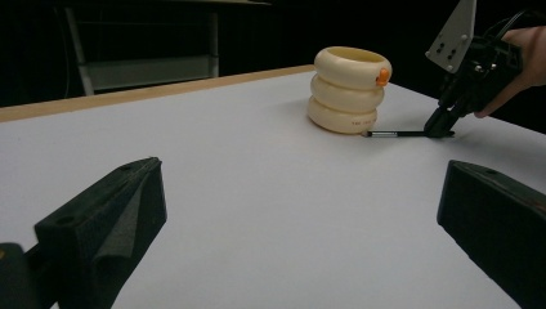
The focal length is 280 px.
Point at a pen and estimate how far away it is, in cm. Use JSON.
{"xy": [401, 134], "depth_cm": 40.4}
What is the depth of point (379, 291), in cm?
19.3
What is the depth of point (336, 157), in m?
0.337
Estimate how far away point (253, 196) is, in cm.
26.2
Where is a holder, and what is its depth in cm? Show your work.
Position in the image: (348, 90)
Opposite edges: (310, 84), (382, 96)
Apparent size = √((382 − 310)² + (96 − 84)²) = 73 px
Real size ≈ 9.6 cm
Distance = focal length × real size / apparent size = 280 × 9.6 / 73 = 36.8 cm
